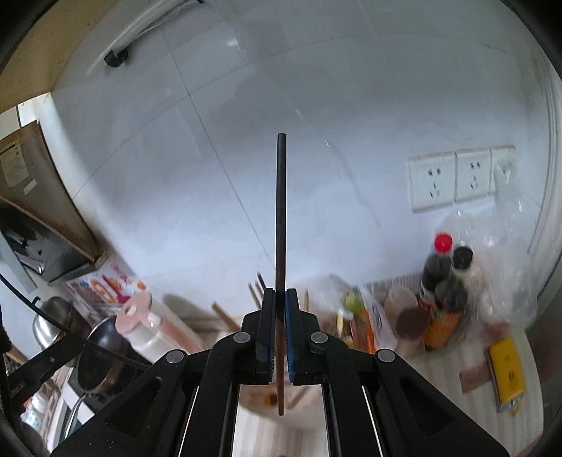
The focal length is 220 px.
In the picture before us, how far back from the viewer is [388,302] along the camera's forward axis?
0.36 metres

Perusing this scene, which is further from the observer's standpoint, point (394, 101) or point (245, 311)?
point (245, 311)

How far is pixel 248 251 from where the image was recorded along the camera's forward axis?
394 mm

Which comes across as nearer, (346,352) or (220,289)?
(346,352)

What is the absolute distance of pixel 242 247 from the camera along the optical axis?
0.39 m

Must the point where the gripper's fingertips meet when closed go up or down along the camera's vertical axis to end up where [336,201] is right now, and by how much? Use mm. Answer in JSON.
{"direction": "up", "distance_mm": 91}

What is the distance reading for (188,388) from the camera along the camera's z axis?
0.06 m

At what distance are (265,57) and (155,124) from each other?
19.0cm

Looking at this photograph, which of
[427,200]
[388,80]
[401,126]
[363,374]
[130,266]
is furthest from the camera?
[130,266]

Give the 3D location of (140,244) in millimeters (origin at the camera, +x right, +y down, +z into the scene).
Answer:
(-319, 15, 416)

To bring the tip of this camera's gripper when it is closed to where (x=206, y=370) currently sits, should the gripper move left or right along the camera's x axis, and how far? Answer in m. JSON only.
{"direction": "left", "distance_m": 0.026}

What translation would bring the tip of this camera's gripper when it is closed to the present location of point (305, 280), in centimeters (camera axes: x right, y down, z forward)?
(4.4, 4.6, 28.6)

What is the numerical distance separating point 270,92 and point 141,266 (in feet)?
1.59

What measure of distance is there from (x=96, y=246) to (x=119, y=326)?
239mm

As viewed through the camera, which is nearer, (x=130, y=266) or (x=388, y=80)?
(x=388, y=80)

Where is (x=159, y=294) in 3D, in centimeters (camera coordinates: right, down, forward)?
(-34.2, 15.8, 52.8)

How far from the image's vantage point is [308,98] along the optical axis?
0.23 m

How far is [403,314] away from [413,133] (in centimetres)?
28.3

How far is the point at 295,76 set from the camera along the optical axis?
214mm

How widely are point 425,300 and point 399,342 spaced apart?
10.1 cm

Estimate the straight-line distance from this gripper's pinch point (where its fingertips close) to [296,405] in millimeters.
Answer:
165

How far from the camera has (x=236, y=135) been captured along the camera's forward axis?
27.0cm

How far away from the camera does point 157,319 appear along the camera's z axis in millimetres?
361

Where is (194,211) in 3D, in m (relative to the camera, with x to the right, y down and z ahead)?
(-0.151, -0.045, 0.353)

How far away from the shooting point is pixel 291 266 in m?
0.41

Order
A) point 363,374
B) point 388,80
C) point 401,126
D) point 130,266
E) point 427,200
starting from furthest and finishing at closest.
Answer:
point 130,266 > point 427,200 > point 401,126 > point 388,80 > point 363,374

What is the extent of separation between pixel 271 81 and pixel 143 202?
0.31m
